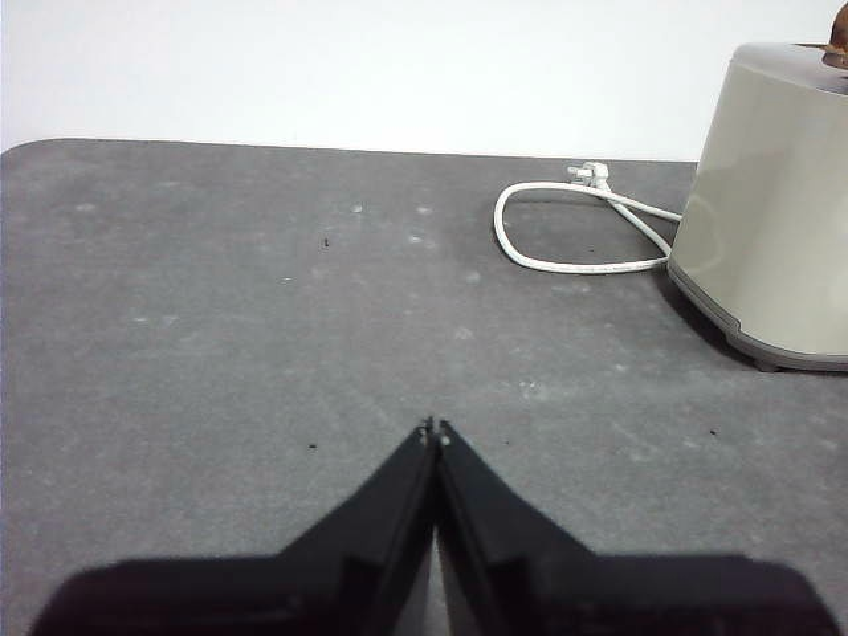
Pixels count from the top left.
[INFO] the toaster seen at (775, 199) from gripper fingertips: 31 centimeters
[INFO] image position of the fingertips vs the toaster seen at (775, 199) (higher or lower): lower
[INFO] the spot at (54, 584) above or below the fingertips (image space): below
